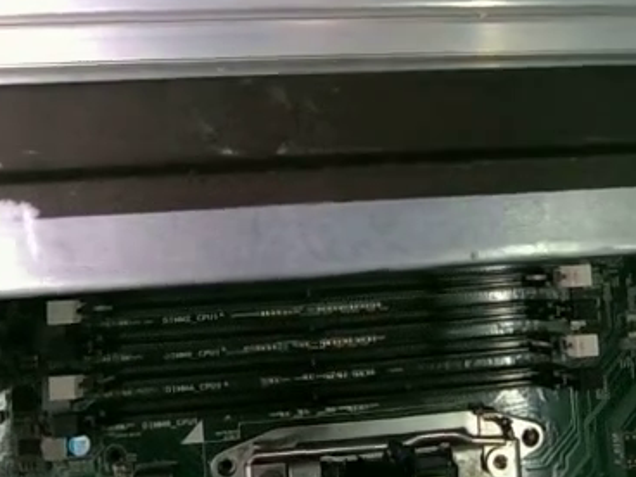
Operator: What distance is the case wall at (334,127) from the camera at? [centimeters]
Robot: The depth is 6.2 centimeters.
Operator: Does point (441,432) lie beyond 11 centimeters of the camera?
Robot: yes
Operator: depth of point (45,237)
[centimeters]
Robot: Somewhere near 6.1 centimeters.
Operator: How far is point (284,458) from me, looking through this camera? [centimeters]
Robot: I'd say 20.6 centimeters.
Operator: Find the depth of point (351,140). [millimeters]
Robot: Approximately 62 millimeters.
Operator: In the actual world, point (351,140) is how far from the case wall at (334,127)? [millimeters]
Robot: I'd say 2 millimeters.
